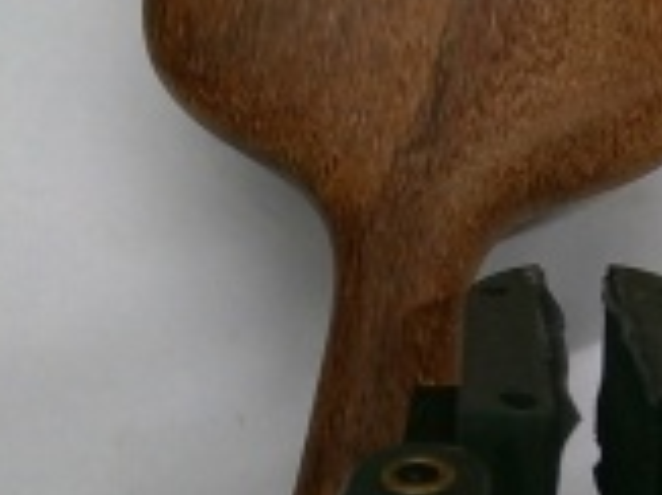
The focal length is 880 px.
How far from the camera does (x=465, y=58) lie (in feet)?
0.38

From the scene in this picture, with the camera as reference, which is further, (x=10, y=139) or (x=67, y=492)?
(x=10, y=139)

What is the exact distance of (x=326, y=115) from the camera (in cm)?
11.9

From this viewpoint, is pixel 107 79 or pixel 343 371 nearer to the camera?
pixel 343 371

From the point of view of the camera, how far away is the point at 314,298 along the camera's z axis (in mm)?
141

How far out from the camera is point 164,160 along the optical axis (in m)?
0.15

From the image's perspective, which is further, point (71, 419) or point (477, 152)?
point (71, 419)

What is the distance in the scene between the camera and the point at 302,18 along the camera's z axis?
12.2 centimetres

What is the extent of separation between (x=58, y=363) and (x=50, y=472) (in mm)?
17

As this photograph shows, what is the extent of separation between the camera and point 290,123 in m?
0.12

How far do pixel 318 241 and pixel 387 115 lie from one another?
3.5 cm

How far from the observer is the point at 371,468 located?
73 millimetres

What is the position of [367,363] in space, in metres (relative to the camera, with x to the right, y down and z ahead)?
(0.005, 0.014, 0.109)

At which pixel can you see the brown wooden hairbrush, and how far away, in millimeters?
[440, 42], 117 millimeters

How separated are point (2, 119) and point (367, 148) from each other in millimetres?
72

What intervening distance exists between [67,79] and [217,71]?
4.6cm

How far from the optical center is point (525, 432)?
74 millimetres

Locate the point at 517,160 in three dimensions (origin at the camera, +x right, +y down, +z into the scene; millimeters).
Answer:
(24, -11, 114)
